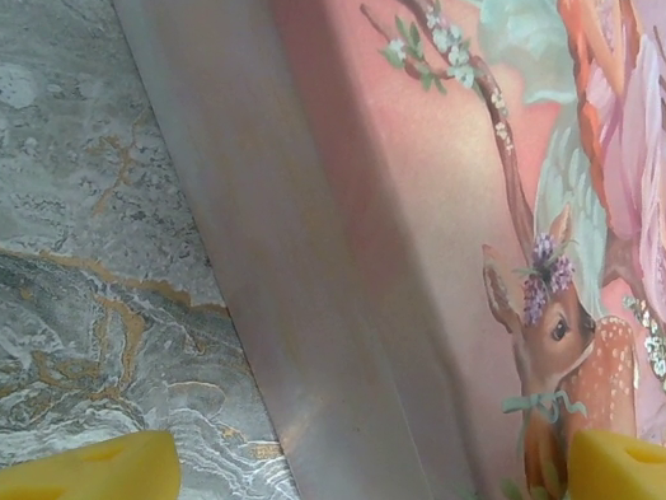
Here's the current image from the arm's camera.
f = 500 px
Question: Which one's nearer, the spot at (211, 354) or the spot at (519, 33)? Answer in JSON.
Answer: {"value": "spot at (519, 33)"}

Question: What's the camera's distance to the spot at (76, 313) in m? A rough figure will do. Answer in JSON.
Answer: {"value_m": 0.12}

Question: I'd like the distance from the camera to the spot at (207, 355). (Unit: m) A rough figure will do. Answer in JSON.
Answer: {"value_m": 0.14}

Question: I'm checking: the spot at (276, 374) further than 0.1 m from the camera? Answer in JSON.
Answer: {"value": true}

Question: The spot at (122, 162) vs the spot at (469, 96): is the first one farther from the camera? Answer in JSON.
Answer: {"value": true}

Question: Estimate the real-world distance between the spot at (207, 355) and the spot at (519, 33). (Unit: m) A rough figure will do. Answer in JSON.
Answer: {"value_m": 0.11}

